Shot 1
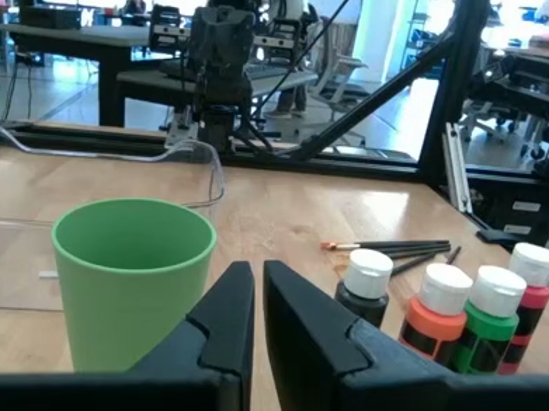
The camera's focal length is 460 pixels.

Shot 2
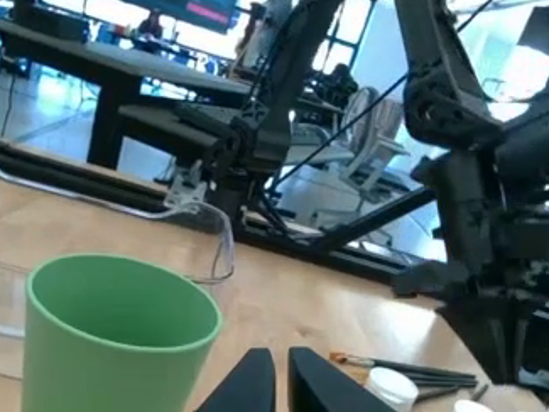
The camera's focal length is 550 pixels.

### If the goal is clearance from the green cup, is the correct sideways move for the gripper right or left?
Right.

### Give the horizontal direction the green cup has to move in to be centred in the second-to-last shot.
Right.

